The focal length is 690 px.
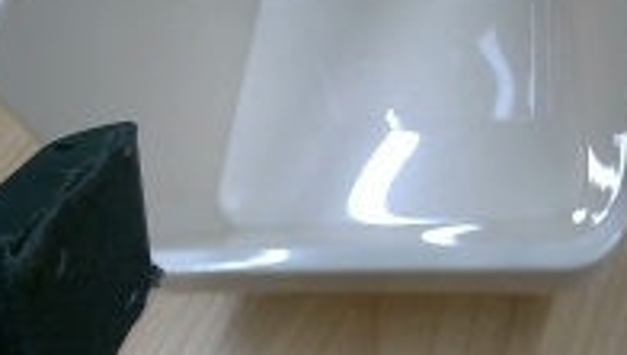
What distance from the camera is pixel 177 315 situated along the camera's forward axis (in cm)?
23.1

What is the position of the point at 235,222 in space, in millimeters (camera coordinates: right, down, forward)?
(-27, 15, 242)

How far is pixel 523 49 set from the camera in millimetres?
245

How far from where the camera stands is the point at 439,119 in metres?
0.239

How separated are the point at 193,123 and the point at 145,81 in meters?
0.027

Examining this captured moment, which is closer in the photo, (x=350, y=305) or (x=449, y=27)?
(x=350, y=305)

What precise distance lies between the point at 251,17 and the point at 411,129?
87 mm

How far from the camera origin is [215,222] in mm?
242

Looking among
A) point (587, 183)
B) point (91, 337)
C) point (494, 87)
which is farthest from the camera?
point (494, 87)

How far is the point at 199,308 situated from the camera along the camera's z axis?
0.229m

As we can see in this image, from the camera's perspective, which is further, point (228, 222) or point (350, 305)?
point (228, 222)

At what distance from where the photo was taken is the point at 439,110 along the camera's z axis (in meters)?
0.242

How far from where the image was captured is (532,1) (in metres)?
0.255

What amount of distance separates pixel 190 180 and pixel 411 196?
2.95 inches

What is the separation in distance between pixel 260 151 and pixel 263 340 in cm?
7.1

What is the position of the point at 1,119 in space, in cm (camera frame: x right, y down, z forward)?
(-13.5, -2.5, 30.9)

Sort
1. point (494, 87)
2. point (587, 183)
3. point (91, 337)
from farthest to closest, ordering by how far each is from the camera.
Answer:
point (494, 87) > point (587, 183) > point (91, 337)

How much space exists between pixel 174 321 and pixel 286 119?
0.082 metres

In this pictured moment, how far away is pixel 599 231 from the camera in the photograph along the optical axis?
144 millimetres

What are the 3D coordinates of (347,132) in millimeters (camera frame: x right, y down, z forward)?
(12, -16, 247)

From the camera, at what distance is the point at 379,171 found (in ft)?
0.773

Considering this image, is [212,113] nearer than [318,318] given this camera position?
No

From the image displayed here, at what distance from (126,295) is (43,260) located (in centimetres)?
2.2
